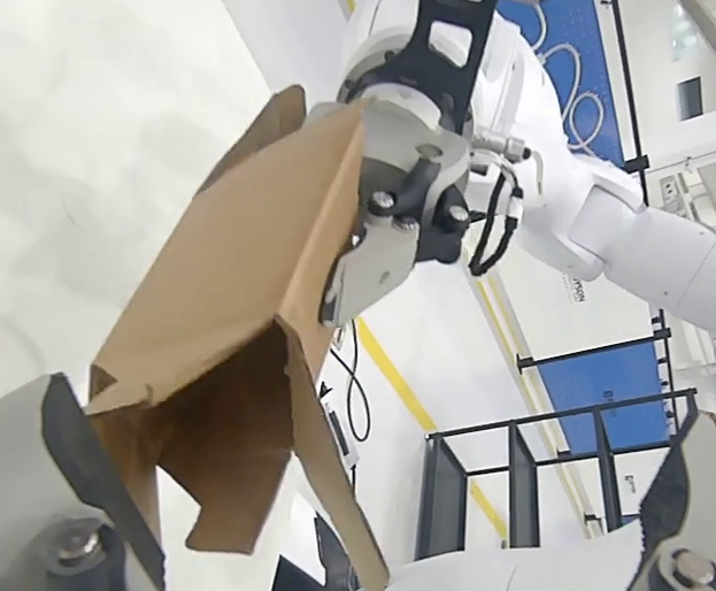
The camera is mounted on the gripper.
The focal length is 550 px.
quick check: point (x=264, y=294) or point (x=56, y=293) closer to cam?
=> Point (x=264, y=294).
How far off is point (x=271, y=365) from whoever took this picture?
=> Roughly 187 millimeters.
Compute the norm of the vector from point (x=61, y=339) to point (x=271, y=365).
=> Roughly 209 millimeters.
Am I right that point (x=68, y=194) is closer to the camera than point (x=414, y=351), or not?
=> Yes.
